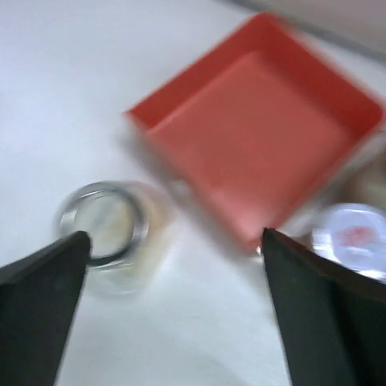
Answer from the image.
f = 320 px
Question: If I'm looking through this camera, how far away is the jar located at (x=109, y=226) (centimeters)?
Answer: 24.7 centimeters.

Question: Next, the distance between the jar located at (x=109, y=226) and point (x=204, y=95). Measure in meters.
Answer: 0.211 meters.

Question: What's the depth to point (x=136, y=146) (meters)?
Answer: 0.372 meters.

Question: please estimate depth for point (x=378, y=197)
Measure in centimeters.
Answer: 29.0 centimeters.

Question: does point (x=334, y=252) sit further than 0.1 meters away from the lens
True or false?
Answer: True.

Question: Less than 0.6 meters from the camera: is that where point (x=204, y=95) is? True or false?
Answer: True.

